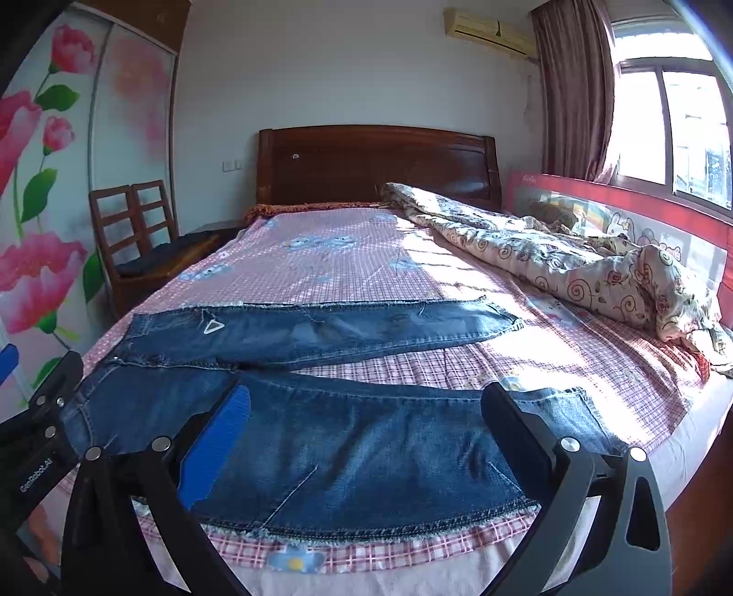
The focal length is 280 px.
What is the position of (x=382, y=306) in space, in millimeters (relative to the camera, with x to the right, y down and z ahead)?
(28, 1, 529)

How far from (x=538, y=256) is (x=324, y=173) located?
1.53 metres

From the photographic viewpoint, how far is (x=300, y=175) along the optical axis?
1.73 m

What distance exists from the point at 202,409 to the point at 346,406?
0.17 m

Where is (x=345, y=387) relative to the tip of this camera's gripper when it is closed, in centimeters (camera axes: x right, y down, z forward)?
(-2.8, 6.3, 20.7)

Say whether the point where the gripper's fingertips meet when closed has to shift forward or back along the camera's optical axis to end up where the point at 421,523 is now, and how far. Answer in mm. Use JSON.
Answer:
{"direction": "forward", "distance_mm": 53}

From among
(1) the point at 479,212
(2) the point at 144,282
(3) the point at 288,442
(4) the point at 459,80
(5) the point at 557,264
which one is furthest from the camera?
(4) the point at 459,80

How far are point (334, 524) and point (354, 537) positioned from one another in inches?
0.80

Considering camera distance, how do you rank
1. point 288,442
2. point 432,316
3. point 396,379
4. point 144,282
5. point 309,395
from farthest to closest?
point 144,282, point 432,316, point 396,379, point 309,395, point 288,442

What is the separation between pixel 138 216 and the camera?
1.06 meters

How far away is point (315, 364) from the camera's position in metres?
0.37

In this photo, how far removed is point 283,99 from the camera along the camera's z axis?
154.6cm

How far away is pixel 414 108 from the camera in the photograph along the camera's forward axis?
1.68 metres

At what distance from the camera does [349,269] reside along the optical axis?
0.75 m

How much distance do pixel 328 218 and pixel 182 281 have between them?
2.579 feet

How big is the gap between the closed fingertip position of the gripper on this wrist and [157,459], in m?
0.10

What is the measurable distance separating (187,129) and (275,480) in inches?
92.64

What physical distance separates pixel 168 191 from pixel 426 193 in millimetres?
1891

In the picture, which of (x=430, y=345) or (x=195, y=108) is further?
(x=195, y=108)

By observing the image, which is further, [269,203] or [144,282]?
[269,203]

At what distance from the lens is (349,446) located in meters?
0.26

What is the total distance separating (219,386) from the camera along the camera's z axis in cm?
30.0

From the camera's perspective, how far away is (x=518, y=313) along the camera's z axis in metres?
0.53

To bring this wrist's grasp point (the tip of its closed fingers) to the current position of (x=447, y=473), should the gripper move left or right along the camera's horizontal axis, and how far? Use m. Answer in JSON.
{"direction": "right", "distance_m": 0.075}

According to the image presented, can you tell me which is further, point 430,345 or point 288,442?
point 430,345

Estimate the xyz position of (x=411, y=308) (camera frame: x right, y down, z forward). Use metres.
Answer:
(0.081, 0.005, 0.522)

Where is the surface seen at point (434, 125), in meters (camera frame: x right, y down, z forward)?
(0.502, -1.338, 1.749)
